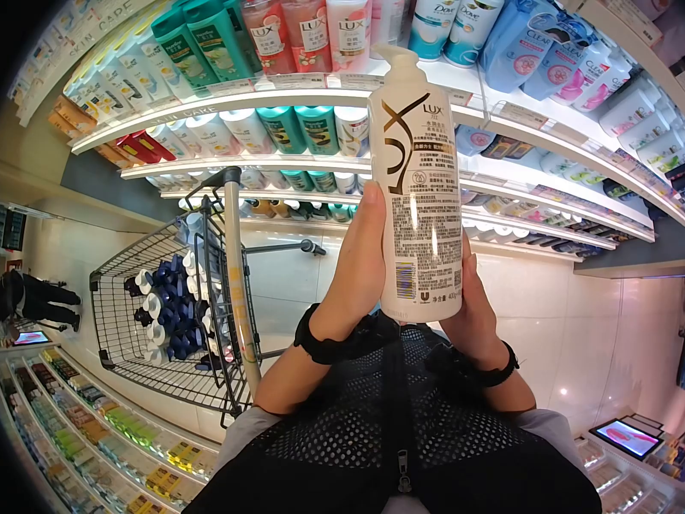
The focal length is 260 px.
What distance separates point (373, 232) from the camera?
0.176 meters

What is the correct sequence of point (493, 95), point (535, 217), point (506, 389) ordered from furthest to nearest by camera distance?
1. point (535, 217)
2. point (493, 95)
3. point (506, 389)

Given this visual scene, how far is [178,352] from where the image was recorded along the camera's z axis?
723mm

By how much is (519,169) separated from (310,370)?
2.605 ft

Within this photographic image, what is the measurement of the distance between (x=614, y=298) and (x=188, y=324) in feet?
9.509

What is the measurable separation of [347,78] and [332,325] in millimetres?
370

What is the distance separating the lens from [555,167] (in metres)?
0.581

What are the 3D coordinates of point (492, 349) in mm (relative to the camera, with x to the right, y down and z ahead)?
(131, 83, 196)

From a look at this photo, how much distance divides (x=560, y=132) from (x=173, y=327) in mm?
1167

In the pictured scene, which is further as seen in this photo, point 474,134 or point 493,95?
point 474,134

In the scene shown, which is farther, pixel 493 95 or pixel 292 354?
pixel 493 95

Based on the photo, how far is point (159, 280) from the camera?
766 millimetres

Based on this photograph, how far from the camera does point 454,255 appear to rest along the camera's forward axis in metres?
0.171

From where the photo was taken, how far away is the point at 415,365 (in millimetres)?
338

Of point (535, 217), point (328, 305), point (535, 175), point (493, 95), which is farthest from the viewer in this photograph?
point (535, 217)

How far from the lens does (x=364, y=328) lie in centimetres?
25.0

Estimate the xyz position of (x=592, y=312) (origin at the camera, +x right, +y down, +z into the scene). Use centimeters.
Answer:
(184.1, 41.0, 125.0)

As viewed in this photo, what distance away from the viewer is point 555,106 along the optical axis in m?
0.340

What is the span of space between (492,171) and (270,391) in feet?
2.496

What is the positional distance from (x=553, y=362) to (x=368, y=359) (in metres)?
1.704

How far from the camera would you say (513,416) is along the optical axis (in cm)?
24.5

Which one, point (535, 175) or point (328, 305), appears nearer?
point (328, 305)

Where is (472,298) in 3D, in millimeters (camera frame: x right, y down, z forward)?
(99, 32, 182)
